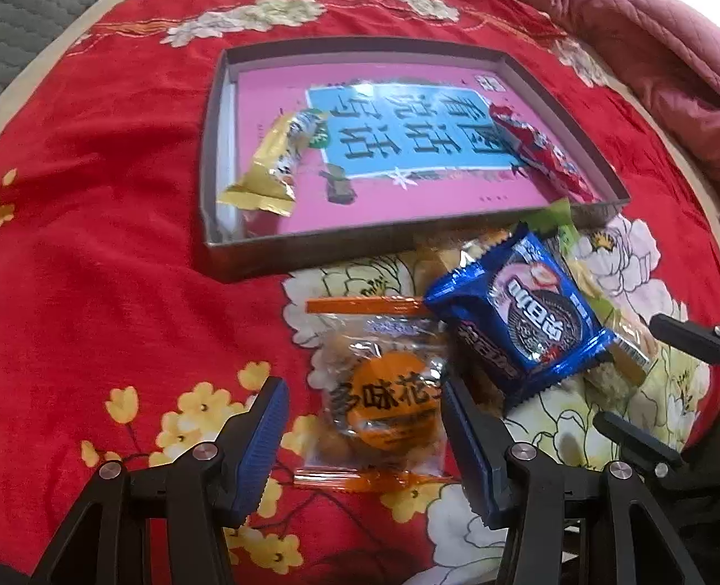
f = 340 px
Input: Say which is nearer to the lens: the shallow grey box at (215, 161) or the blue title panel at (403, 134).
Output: the shallow grey box
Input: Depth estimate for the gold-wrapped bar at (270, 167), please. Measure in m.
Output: 0.159 metres
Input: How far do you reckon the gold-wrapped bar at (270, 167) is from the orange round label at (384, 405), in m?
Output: 0.124 metres
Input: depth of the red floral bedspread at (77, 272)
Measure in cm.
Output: 15.0 centimetres
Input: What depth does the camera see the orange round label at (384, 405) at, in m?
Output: 0.130 metres
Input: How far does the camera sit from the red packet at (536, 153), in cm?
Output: 22.6 centimetres
